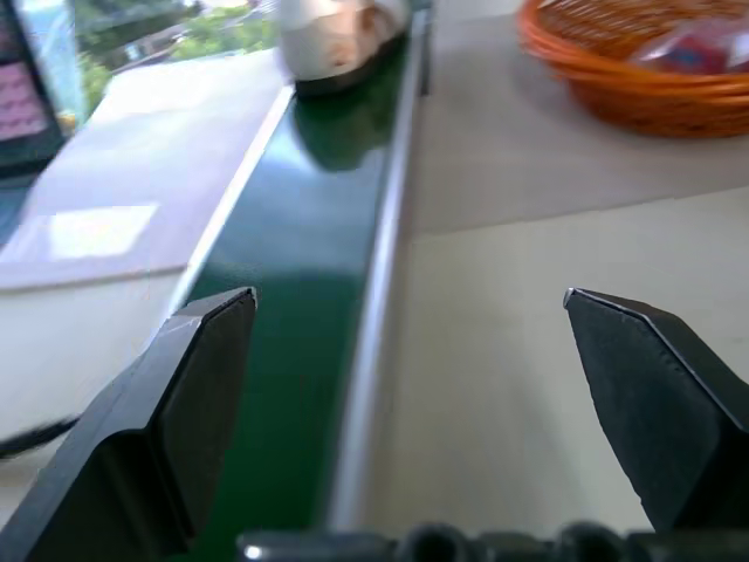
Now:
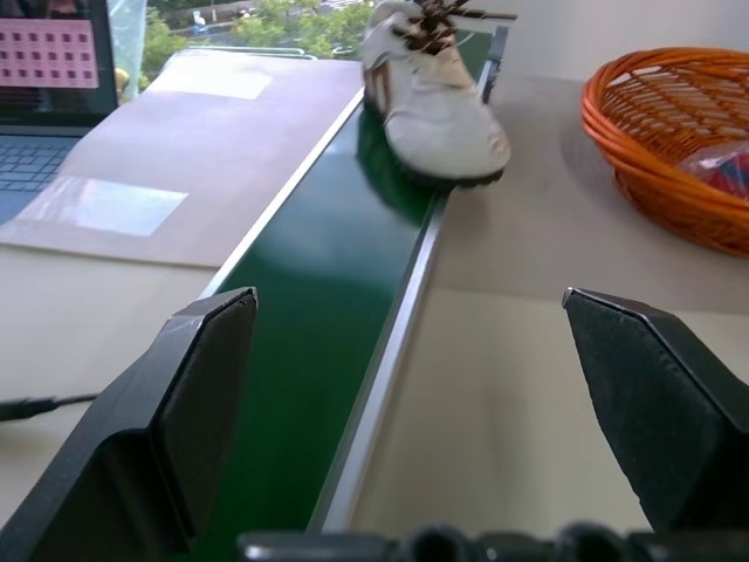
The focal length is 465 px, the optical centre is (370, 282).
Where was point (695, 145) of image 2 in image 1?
[641, 42]
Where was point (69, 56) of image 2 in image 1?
[7, 106]
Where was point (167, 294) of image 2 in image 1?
[156, 302]
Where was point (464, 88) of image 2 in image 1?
moved
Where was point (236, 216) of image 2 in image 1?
[207, 214]
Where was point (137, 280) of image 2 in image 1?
[123, 296]
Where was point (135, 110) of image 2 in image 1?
[83, 141]
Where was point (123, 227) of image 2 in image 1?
[98, 251]
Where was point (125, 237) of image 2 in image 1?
[102, 259]
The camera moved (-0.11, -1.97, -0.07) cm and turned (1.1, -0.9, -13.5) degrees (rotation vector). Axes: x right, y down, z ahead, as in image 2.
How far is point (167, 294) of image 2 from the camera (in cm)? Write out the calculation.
Same point in image 1: (156, 302)
Lens distortion: small
Without the rotation = (156, 302) rotated by (-1.1, 0.9, 13.5) degrees = (165, 261)
Parallax in y = 261 - 294 = -33 px
Pixels from centre = 261 - 282 = -21 px
Depth = (focal length * move down - pixels from centre * move ahead) / parallax = (465 * (-1.97) - (-21) * (-0.07)) / (-33) = (-916.05 - 1.47) / (-33) = -917.52 / (-33) = 27.8 cm
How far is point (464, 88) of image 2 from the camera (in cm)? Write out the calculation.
Same point in image 1: it moved, so can't triangulate
Estimated depth ~ 28.1 cm
